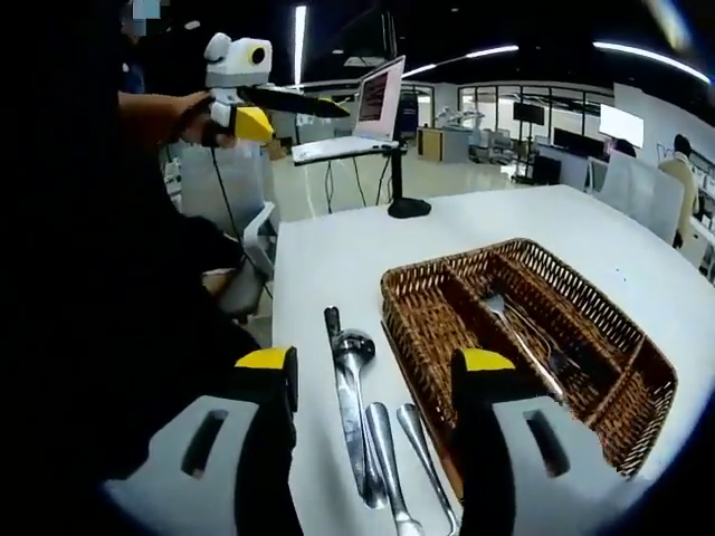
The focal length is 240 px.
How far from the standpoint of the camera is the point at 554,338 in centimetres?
19.5

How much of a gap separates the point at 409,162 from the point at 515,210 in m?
4.670

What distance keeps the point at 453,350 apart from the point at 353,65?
20.430 feet

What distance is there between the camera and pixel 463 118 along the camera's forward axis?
4.596 m

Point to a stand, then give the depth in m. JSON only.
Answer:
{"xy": [409, 208], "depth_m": 0.524}

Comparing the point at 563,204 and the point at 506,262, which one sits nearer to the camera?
the point at 506,262

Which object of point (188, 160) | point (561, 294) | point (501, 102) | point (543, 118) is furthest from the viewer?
point (501, 102)

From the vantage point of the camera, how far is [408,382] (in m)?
0.198

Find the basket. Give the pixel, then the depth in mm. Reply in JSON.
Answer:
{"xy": [387, 293], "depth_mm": 243}

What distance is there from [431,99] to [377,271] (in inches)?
264.96

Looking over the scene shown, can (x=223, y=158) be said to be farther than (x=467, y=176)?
No

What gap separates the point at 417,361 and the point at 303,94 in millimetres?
338

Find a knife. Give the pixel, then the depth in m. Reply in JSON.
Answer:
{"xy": [337, 374], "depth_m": 0.210}

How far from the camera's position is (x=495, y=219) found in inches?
19.27

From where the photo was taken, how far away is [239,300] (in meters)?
0.661

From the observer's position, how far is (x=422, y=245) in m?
0.417

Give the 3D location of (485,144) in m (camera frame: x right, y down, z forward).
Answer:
(2.764, -2.503, 4.763)

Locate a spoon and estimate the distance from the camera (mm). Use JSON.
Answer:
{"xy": [358, 343], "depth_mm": 237}

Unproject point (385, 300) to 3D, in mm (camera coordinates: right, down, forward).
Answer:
(18, 56, 250)

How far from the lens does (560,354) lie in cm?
17.8

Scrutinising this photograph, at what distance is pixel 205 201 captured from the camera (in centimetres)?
88.9
